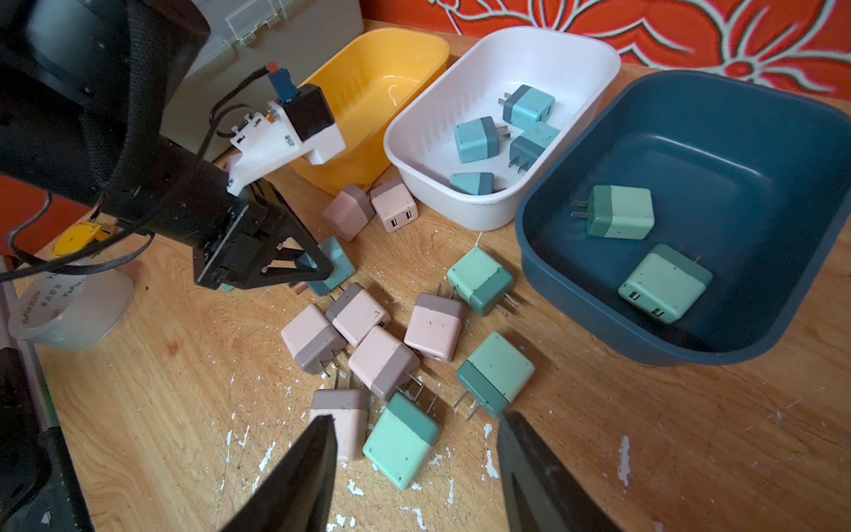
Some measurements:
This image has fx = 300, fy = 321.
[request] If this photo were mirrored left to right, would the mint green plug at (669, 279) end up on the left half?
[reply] yes
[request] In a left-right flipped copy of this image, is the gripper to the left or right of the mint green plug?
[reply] right
